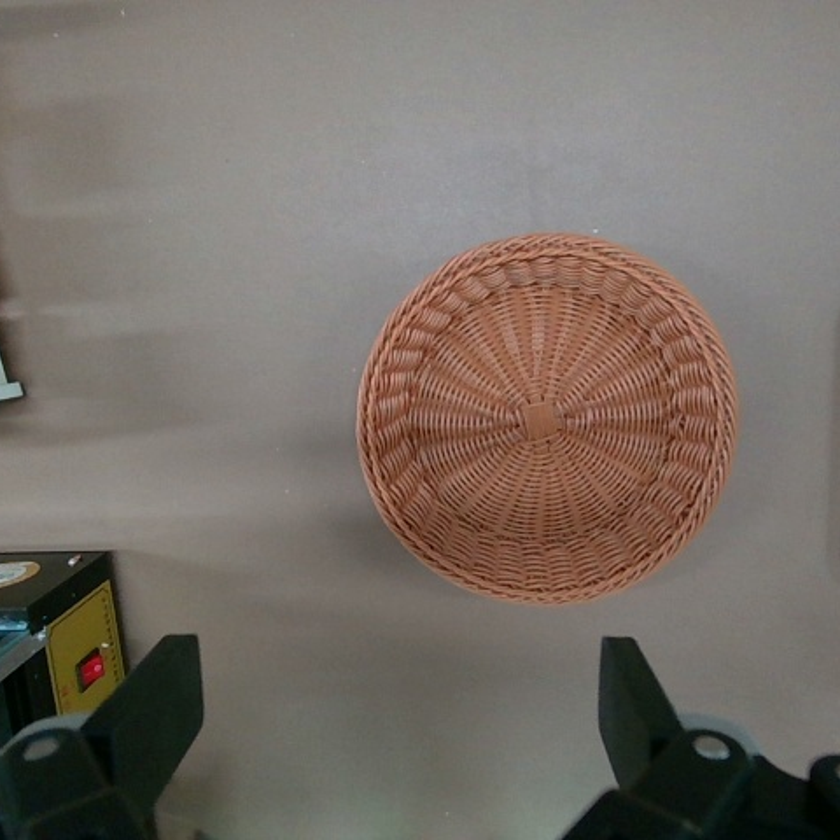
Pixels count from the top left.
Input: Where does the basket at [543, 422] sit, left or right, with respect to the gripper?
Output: Right.
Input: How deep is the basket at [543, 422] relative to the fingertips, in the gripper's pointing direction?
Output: About 16.0 in.
